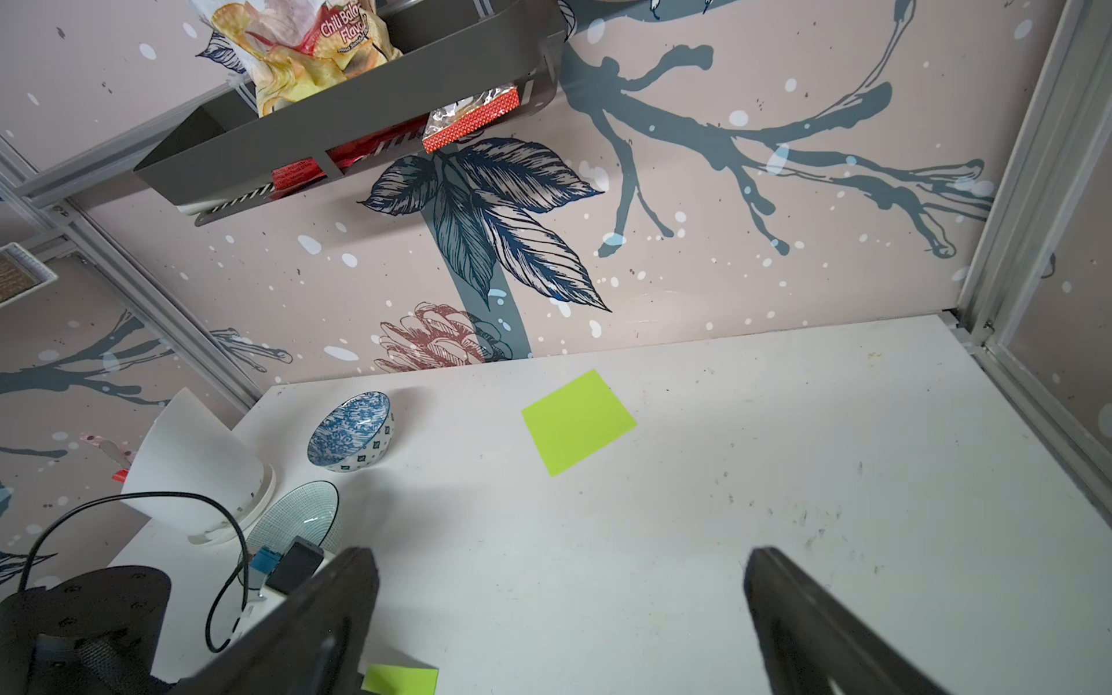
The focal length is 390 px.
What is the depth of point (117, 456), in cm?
50.4
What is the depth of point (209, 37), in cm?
44.1
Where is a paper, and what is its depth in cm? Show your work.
Pixel: (581, 416)
Opposite edges: (535, 444), (617, 398)
Size in pixels = √((617 − 535)² + (444 − 398)²) = 94 px
Actual size ≈ 11.8 cm
Distance from the camera = focal length × actual size ÷ size in pixels = 390 × 11.8 ÷ 94 = 49.0 cm
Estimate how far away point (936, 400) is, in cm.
38.4
